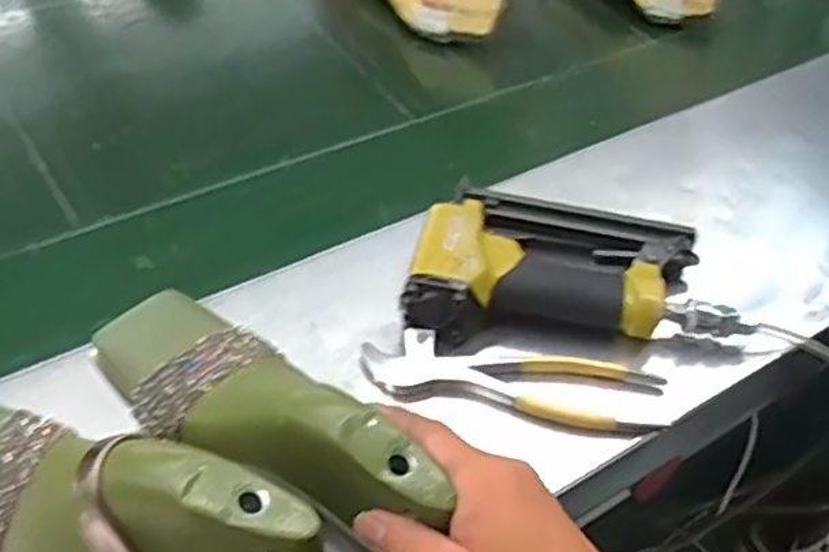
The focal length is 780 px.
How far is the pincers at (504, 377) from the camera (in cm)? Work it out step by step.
Endpoints: (363, 373), (666, 425)
Actual size ≈ 19.7 cm
Size in pixels = sqrt((666 - 363)^2 + (425 - 373)^2) = 307 px
Distance = focal length * actual size / size in pixels = 780 * 19.7 / 307 = 50.1 cm
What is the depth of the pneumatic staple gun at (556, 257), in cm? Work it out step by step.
Endpoints: (405, 326), (754, 326)
Actual size ≈ 24.4 cm
Size in pixels = 754 - 405 = 349 px
Distance = focal length * actual size / size in pixels = 780 * 24.4 / 349 = 54.5 cm
